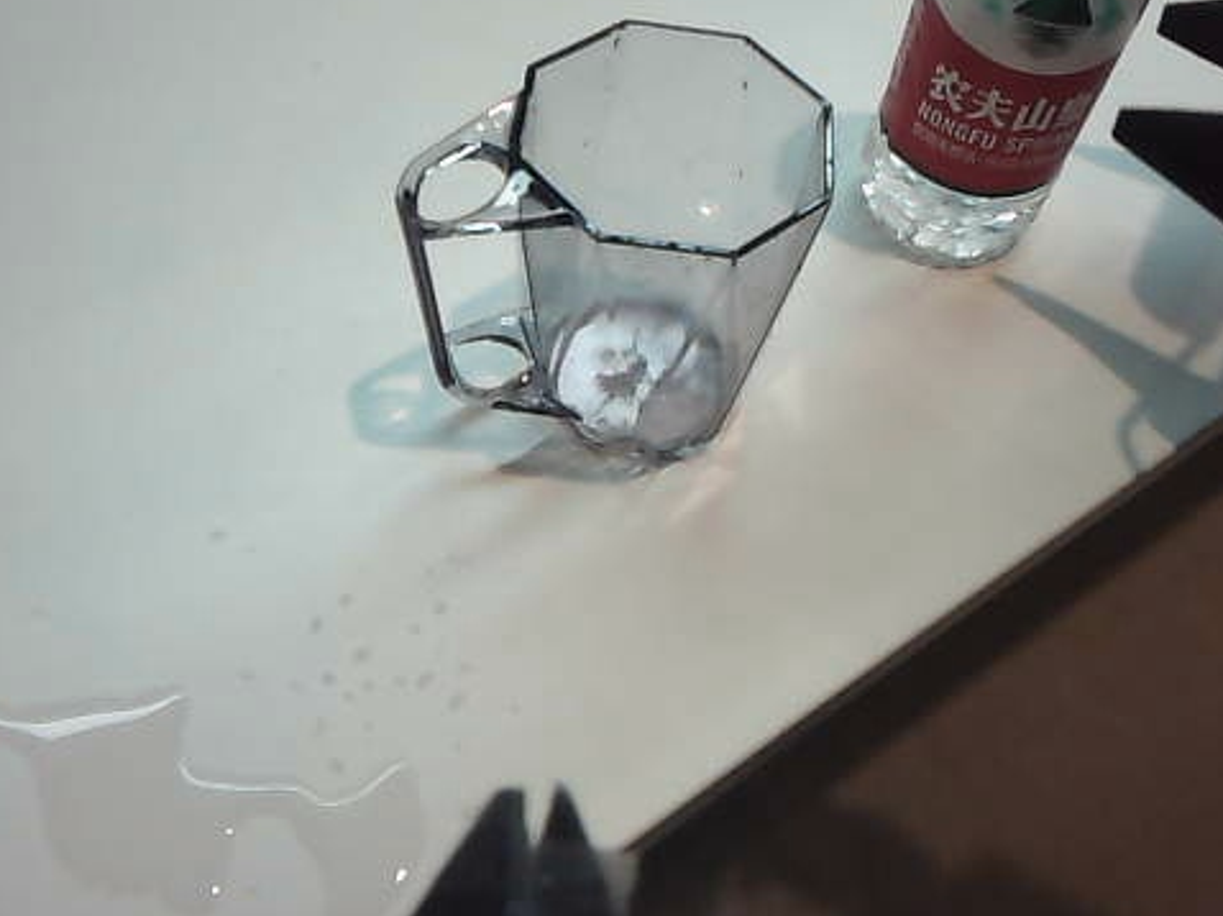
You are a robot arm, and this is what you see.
### Please work out how wide the mug is. In centimetres, please. No need to be exact.
9 centimeters

### Give me the range from the camera to the mug. In centimetres, please. No need to be exact.
33 centimeters

